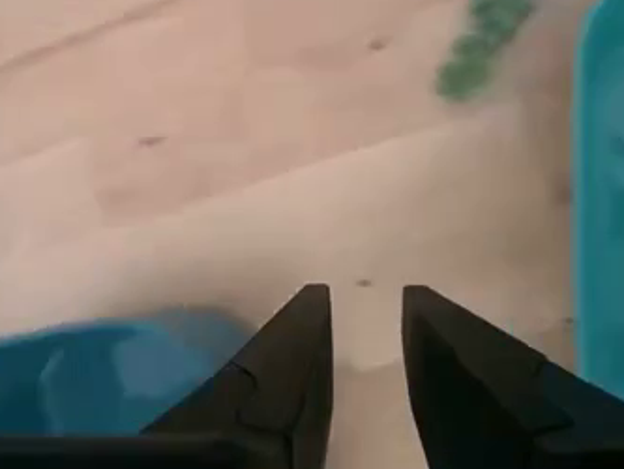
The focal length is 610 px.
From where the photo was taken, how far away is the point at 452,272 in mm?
255

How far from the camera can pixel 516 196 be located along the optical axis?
0.245 meters

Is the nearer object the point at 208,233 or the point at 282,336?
the point at 282,336

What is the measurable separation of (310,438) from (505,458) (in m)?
0.024

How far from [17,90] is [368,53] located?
0.175m

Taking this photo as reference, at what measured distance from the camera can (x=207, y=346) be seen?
0.257 meters

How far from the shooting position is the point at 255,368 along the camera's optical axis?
7.3 cm

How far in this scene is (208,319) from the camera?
0.281m

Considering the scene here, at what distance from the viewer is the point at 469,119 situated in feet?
0.808

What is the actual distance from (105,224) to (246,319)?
0.083m

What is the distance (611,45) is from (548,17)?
2.7 cm

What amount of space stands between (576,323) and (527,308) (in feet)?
0.062

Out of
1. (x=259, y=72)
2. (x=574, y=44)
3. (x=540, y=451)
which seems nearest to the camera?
(x=540, y=451)

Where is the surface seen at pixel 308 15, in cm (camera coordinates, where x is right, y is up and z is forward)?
(-0.2, 9.4, 25.7)

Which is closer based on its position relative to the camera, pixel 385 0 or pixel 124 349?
pixel 385 0

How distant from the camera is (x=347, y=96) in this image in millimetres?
257

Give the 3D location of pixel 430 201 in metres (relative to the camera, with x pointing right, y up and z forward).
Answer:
(0.049, 0.014, 0.254)

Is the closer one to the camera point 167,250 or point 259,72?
point 259,72

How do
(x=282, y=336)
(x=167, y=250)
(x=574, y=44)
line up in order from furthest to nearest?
(x=167, y=250) > (x=574, y=44) > (x=282, y=336)

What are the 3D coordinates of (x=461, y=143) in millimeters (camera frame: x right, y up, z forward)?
(61, 37, 248)

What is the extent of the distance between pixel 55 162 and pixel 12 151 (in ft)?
0.084

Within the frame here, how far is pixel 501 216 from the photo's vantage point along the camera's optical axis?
24.8 centimetres

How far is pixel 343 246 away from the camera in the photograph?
0.265 metres
